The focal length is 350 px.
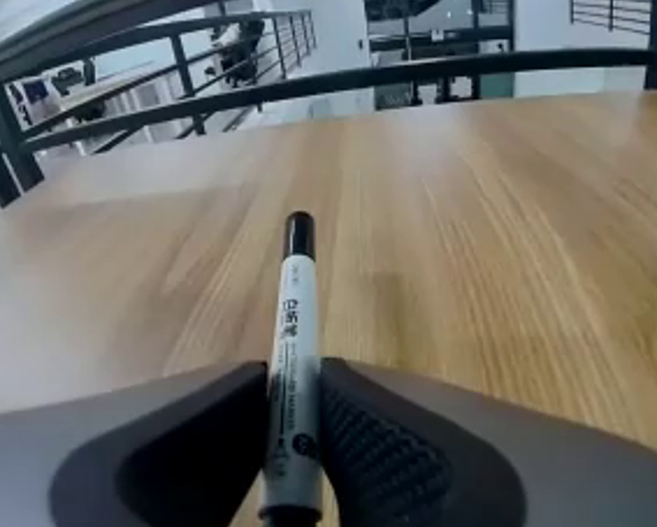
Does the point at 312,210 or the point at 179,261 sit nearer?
the point at 179,261

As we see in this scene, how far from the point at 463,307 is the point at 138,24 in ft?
2.09

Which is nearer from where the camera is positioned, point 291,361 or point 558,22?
point 291,361

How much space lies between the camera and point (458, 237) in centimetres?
21.2

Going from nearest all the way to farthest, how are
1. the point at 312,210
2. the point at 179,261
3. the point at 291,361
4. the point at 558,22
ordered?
the point at 291,361, the point at 179,261, the point at 312,210, the point at 558,22

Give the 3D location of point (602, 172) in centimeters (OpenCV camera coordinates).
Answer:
(22.0, -6.2, 23.8)

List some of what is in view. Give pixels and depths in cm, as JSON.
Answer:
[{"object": "marker", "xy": [293, 356], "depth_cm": 12.2}, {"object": "table", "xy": [556, 242], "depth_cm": 19.3}]

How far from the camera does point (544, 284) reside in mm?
171

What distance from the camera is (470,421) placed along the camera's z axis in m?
0.07

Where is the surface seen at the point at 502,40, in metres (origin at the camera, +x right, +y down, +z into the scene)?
(3.738, -4.437, 5.979)

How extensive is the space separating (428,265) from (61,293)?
0.25 m

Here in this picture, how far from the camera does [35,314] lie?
20.5 cm

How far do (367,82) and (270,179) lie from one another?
0.33m

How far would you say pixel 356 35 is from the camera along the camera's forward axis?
19.574ft

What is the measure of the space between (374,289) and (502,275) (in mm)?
69

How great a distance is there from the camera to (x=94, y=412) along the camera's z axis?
66mm

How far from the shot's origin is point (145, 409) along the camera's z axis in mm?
70

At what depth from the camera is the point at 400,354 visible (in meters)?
0.16
